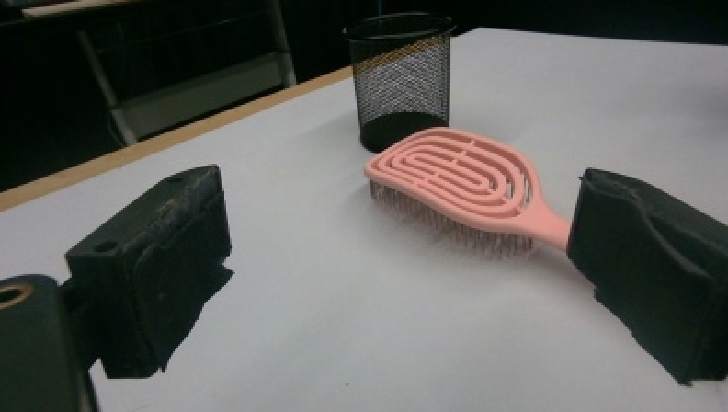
depth of point (91,21): 89.3 centimeters
point (37,140) range from camera: 135.9 centimeters
spatial distance point (147,30) to point (37,140): 56.9 centimeters
camera-nearest of point (296,256) and point (147,30): point (296,256)
depth reading for point (699,370): 6.6 centimeters
depth at point (690,107): 36.3 centimeters
